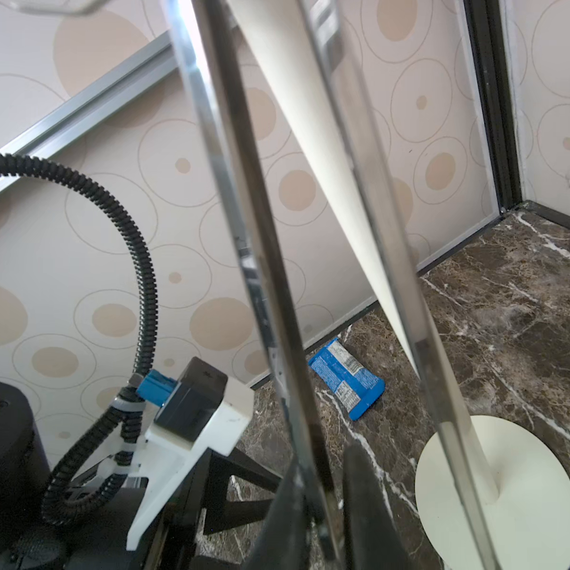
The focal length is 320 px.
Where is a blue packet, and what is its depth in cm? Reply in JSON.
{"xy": [355, 384], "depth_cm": 44.3}
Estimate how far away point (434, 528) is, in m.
0.306
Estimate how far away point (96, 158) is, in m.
0.389
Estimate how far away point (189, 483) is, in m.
0.208
